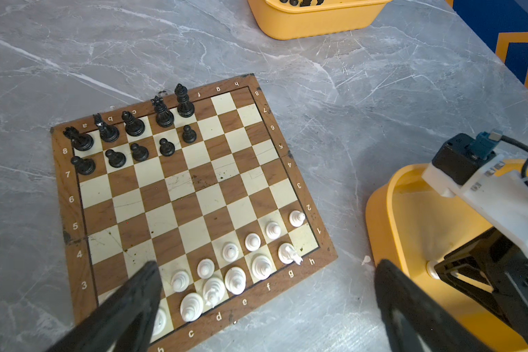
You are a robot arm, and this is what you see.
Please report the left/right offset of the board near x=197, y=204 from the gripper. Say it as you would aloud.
seven centimetres to the left
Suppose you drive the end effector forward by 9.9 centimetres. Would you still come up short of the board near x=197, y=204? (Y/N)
Y
